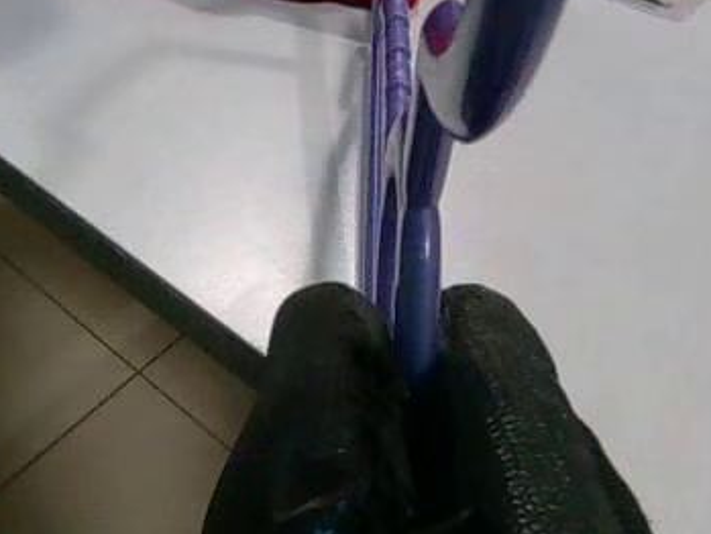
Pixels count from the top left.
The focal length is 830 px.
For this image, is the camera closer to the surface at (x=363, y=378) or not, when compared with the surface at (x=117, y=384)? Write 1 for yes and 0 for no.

1

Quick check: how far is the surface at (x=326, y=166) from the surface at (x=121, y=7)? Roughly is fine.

84 millimeters

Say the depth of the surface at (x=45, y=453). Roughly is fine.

880 millimeters

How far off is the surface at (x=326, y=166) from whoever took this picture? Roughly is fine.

217 millimeters

